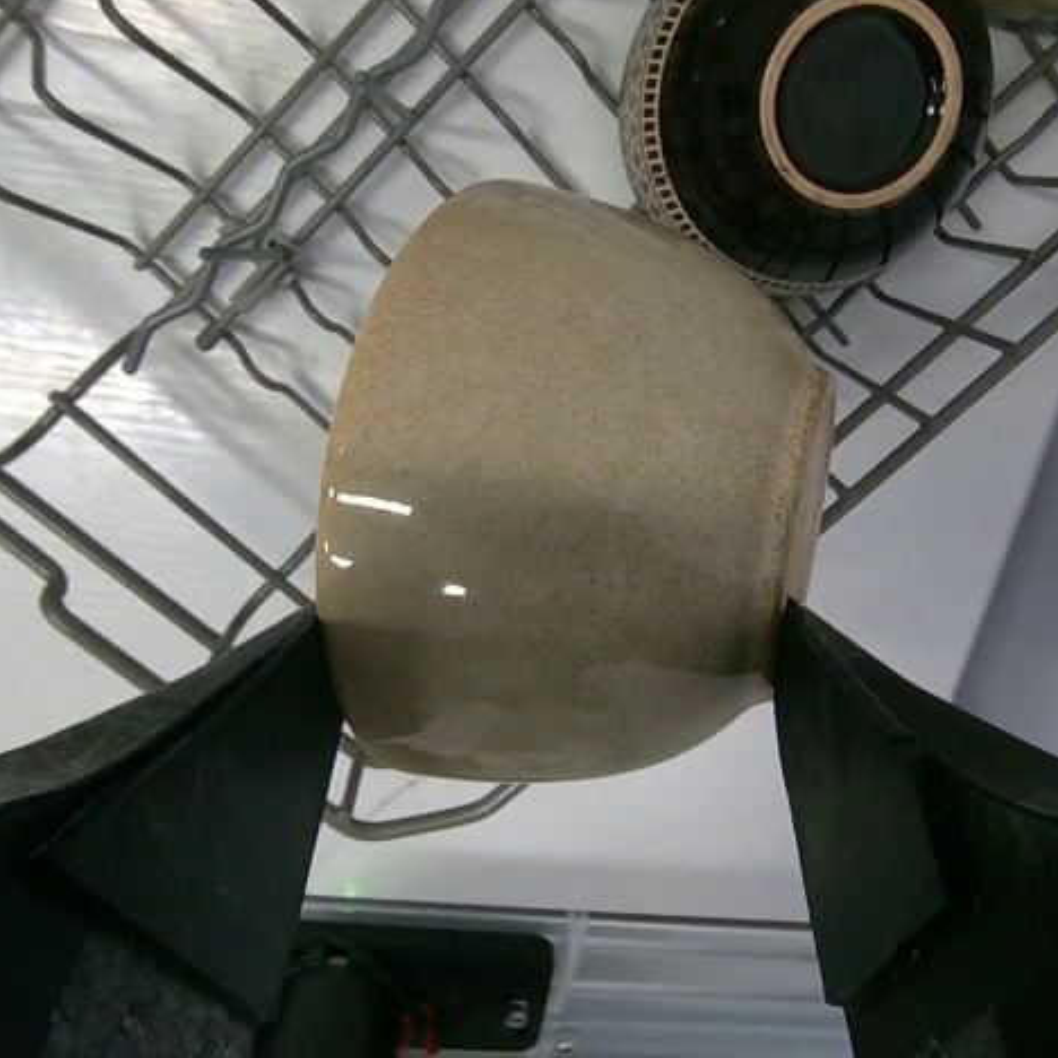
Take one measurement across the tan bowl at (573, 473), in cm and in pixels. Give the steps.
Actual size ≈ 9.5 cm
Opposite edges: (524, 783), (619, 208)
Size in pixels = √((619 − 524)² + (783 − 208)²) = 583 px
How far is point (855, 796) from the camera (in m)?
0.100
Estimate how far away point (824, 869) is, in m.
0.114
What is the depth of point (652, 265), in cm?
13.8
